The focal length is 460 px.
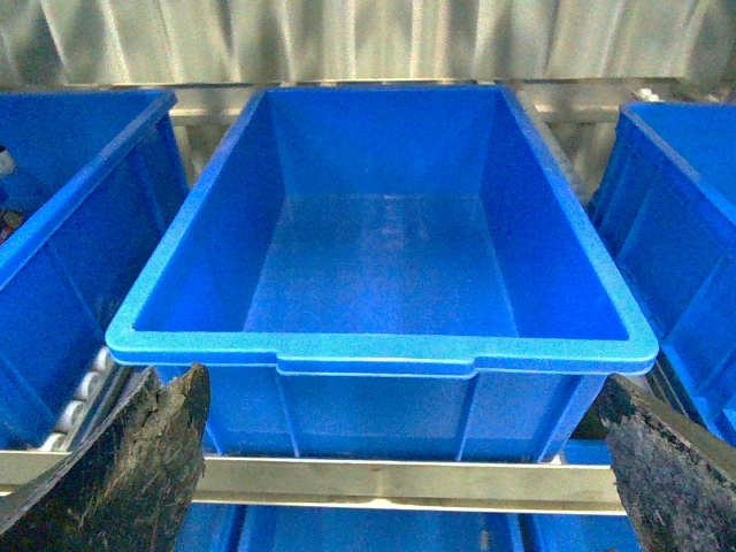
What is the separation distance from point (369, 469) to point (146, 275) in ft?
0.74

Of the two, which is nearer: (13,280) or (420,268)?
(13,280)

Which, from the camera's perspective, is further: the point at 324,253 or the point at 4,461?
the point at 324,253

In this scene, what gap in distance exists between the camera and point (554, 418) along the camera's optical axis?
1.093 ft

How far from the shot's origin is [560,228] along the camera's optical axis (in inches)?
15.69

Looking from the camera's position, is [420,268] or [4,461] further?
[420,268]

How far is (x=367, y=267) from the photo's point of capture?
0.62m

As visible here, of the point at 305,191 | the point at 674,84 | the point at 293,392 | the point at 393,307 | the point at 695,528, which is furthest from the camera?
the point at 674,84

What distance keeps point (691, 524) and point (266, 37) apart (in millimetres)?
1325

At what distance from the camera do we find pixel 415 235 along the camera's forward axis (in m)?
0.67

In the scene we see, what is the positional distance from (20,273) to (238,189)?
0.734ft

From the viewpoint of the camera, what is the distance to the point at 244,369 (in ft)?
0.97

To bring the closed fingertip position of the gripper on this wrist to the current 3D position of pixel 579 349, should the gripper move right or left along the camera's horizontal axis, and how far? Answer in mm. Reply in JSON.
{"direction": "right", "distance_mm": 120}

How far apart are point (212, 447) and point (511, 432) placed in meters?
0.25

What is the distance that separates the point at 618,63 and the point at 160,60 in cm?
116.2

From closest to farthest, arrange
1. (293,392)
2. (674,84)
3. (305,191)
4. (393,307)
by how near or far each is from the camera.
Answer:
(293,392) < (393,307) < (305,191) < (674,84)

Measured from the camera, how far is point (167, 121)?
0.62m

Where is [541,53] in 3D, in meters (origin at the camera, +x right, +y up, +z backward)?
(0.450, 0.595, -1.184)

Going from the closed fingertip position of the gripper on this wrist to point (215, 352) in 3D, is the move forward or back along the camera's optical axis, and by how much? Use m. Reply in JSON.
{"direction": "forward", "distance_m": 0.175}

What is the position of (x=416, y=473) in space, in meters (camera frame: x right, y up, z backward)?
(0.038, -0.153, -0.364)

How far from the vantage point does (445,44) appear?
3.923 feet

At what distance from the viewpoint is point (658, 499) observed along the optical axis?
0.267ft

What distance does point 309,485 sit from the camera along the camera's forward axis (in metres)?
0.38

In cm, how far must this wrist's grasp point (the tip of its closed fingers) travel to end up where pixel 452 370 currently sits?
17.8

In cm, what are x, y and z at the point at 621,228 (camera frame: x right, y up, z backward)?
(33.4, 7.1, -60.1)

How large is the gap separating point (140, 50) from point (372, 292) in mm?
953

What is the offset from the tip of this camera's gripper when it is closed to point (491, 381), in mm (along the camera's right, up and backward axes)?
(75, -45, -207)
